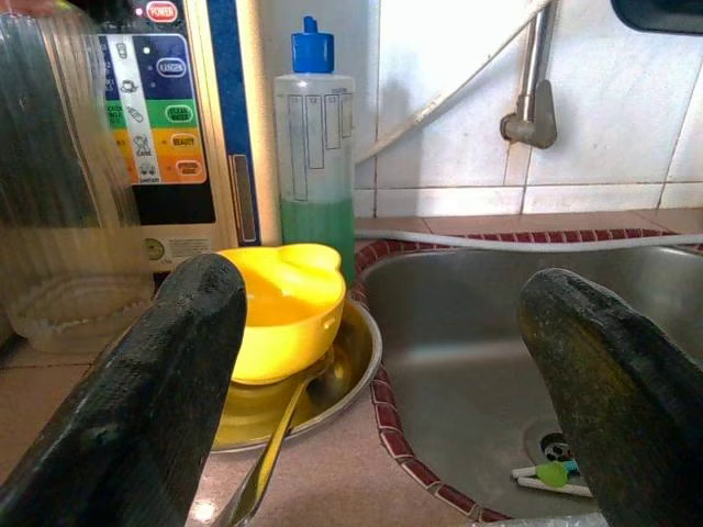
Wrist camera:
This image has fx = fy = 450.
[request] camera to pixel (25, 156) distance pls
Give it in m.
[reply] 0.275
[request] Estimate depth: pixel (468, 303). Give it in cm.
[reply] 52.0
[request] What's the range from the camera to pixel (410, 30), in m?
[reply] 0.475
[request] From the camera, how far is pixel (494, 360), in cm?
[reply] 54.1
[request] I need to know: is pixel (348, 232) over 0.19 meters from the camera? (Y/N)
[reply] Y
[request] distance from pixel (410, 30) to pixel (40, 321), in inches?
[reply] 17.2
